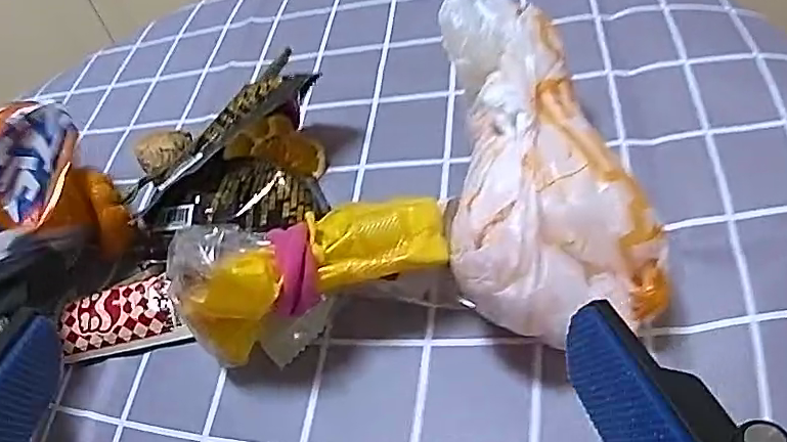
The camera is 17.3 cm above the table.
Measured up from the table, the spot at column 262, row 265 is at 4.2 cm.
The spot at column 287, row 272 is 3.8 cm above the table.
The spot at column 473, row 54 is 5.0 cm above the table.
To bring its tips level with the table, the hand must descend 6.5 cm.
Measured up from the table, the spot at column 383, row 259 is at 2.8 cm.
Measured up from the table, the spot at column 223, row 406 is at 0.0 cm.
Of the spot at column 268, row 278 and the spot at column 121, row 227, the spot at column 121, row 227 is lower.
